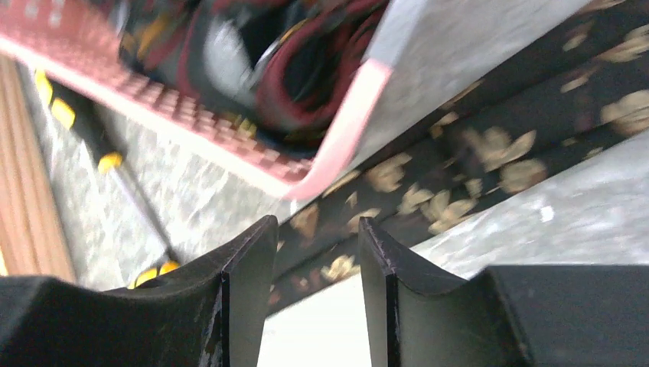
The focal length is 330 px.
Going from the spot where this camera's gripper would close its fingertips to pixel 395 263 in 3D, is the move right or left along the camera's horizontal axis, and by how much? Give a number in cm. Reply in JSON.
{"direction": "right", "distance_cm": 2.3}

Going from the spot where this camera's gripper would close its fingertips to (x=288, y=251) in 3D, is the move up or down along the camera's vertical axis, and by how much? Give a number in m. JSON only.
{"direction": "down", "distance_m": 0.028}

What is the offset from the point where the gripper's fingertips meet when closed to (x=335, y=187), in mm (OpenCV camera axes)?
(9, -15, 68)

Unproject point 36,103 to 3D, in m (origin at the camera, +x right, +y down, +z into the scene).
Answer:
(-0.278, -0.074, 0.310)

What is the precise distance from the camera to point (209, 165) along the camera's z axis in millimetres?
256

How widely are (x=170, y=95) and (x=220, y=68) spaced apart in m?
0.046

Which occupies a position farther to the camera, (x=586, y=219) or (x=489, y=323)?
(x=586, y=219)

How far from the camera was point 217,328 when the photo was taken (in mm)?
71

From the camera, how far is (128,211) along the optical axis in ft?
0.942

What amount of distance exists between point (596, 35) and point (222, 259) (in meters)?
0.208

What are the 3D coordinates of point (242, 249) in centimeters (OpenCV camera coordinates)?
(-2.7, 2.0, 10.0)

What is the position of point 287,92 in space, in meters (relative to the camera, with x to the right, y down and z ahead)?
(-0.019, -0.040, 0.149)

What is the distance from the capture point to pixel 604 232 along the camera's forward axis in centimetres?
17.6

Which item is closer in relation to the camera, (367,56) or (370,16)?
(367,56)

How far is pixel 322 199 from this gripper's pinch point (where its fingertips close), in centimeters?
7.0

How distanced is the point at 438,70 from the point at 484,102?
0.033 meters

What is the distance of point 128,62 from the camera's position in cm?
18.9

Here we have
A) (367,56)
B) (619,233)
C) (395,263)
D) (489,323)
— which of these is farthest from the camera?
(619,233)

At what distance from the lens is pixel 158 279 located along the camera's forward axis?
0.078 metres

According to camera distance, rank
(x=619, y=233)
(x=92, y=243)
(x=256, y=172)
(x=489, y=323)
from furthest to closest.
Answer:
(x=92, y=243) > (x=619, y=233) > (x=256, y=172) > (x=489, y=323)

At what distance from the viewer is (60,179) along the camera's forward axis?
0.311m

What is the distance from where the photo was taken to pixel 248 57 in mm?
153

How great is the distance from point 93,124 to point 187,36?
181mm

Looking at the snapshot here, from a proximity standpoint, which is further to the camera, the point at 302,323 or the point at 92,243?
the point at 92,243

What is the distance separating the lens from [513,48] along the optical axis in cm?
18.4

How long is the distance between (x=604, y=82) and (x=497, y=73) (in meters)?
0.051

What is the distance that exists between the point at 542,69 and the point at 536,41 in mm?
16
